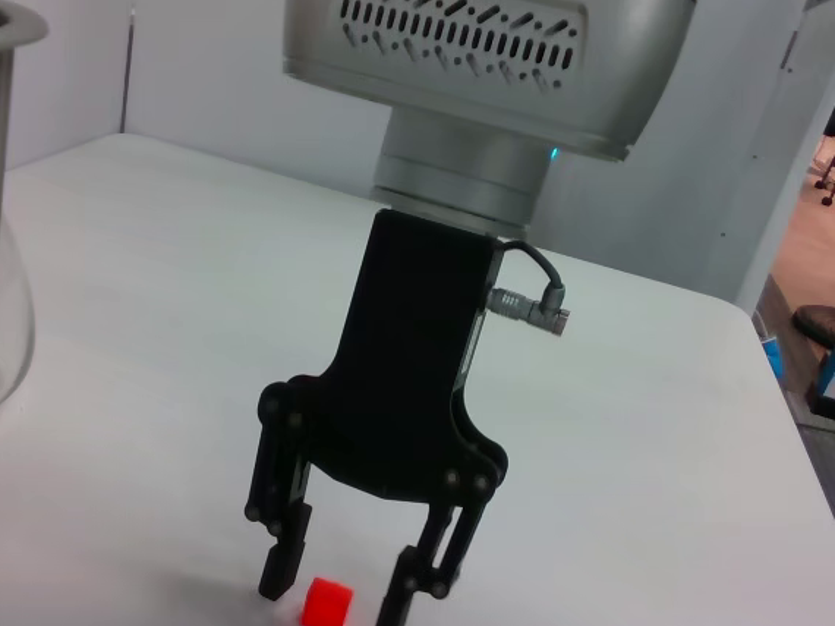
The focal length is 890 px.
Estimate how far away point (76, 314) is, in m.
0.493
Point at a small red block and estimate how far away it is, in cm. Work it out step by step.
Pixel: (325, 609)
Opposite edges: (305, 601), (348, 613)
Size in pixels = sqrt((348 - 305)**2 + (613 - 601)**2) = 45 px
Physical size ~ 1.6 cm
Depth = focal length * physical size / size in pixels = 890 * 1.6 / 45 = 31.6 cm
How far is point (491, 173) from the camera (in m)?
0.251
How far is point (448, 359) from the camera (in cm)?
26.2
